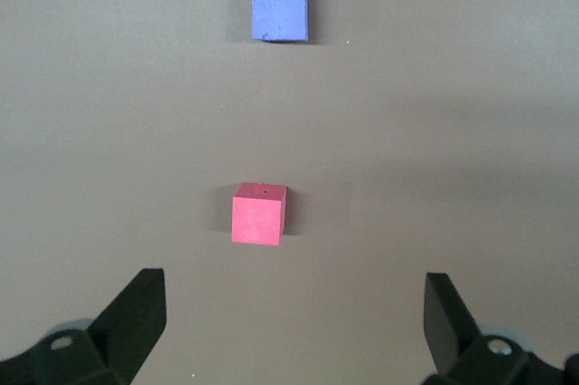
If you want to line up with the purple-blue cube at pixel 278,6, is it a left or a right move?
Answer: Left.
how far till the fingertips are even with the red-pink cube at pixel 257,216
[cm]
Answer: ~37.2 centimeters.
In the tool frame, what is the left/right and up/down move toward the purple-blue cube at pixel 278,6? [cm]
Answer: Left by 4.1 centimeters, up by 17.3 centimeters.
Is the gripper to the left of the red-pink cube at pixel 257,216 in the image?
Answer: Nope.
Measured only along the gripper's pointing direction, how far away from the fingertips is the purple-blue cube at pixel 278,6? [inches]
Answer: ~13.8 inches.
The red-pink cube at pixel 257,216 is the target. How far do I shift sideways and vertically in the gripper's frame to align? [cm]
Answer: Left by 7.1 centimeters, down by 7.6 centimeters.
